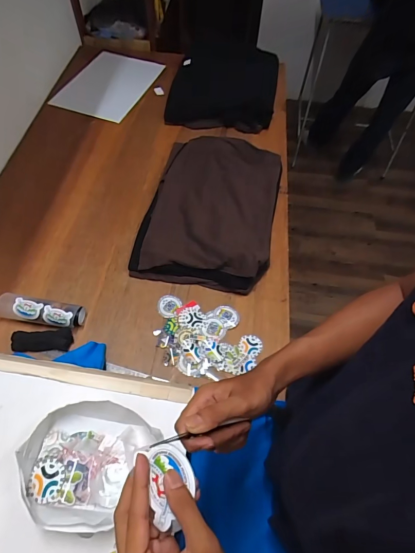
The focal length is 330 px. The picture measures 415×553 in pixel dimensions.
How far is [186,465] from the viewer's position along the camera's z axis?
309mm

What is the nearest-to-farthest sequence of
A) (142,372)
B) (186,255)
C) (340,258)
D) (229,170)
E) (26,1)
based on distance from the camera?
(142,372) < (186,255) < (229,170) < (26,1) < (340,258)

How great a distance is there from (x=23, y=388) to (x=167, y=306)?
363 millimetres

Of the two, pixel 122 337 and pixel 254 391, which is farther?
pixel 122 337

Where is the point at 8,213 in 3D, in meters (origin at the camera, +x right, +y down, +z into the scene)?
(-0.568, -0.180, 0.939)

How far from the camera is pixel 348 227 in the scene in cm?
198.6

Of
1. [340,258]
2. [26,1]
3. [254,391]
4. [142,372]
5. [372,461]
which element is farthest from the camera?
[340,258]

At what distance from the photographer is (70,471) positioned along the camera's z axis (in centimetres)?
45.6

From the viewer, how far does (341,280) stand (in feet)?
5.992

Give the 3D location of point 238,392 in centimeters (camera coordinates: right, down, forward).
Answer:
(3.3, 12.6, 35.6)

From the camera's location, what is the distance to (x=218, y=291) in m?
0.842

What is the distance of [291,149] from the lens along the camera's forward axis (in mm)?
2273

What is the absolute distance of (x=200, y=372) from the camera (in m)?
0.731

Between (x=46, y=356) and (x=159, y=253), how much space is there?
357 millimetres

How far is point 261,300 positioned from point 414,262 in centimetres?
140.3

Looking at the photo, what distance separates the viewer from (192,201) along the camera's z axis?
3.045 feet

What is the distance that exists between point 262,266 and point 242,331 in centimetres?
17.7

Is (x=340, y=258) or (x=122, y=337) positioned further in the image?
(x=340, y=258)

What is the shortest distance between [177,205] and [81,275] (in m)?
0.316

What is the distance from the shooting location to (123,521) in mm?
268

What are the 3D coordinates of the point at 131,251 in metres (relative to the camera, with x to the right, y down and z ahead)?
(-0.209, -0.069, 0.907)

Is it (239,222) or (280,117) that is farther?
(280,117)

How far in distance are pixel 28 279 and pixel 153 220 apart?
35.1cm
